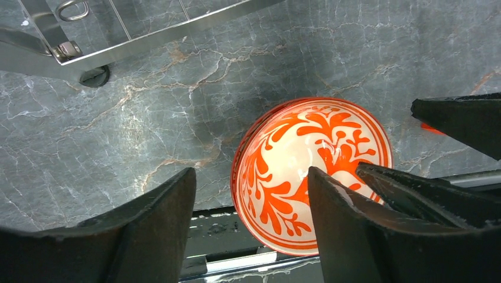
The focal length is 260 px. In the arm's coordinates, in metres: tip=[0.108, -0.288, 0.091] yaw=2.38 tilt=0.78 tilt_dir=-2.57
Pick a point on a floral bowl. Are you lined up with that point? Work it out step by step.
Floral bowl: at (317, 132)
Spot straight below the gripper: (244, 166)
Offset right in the picture: about 0.066 m
Offset up in the picture: about 0.019 m
Picture right, in the arm's axes = (cos(yaw), sin(yaw)) = (cos(2.38), sin(2.38)) = (-0.724, 0.690)
Picture up, in the arm's axes = (-sin(yaw), cos(yaw)) = (-0.690, -0.724)
Move = offset right * picture right + offset up * picture up = 0.066 * (-0.724, 0.690) + 0.019 * (-0.690, -0.724) = (-0.061, 0.032) m
Target = tip + move = (0.108, -0.288) + (-0.061, 0.032) = (0.047, -0.256) m
Distance to move = sqrt((-0.061)^2 + 0.032^2) = 0.069 m
Lined up (within 0.02 m)? 0.069 >= 0.02, so no
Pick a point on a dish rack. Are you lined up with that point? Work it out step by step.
Dish rack: at (47, 56)
Spot straight below the gripper: (244, 166)
Offset right in the picture: about -0.099 m
Offset up in the picture: about 0.065 m
Picture right, in the arm's axes = (cos(yaw), sin(yaw)) = (cos(2.38), sin(2.38)) = (-0.724, 0.690)
Picture up, in the arm's axes = (-sin(yaw), cos(yaw)) = (-0.690, -0.724)
Move = offset right * picture right + offset up * picture up = -0.099 * (-0.724, 0.690) + 0.065 * (-0.690, -0.724) = (0.027, -0.115) m
Target = tip + move = (0.108, -0.288) + (0.027, -0.115) = (0.135, -0.403) m
Distance to move = sqrt(0.027^2 + (-0.115)^2) = 0.118 m
Lined up (within 0.02 m)? 0.118 >= 0.02, so no
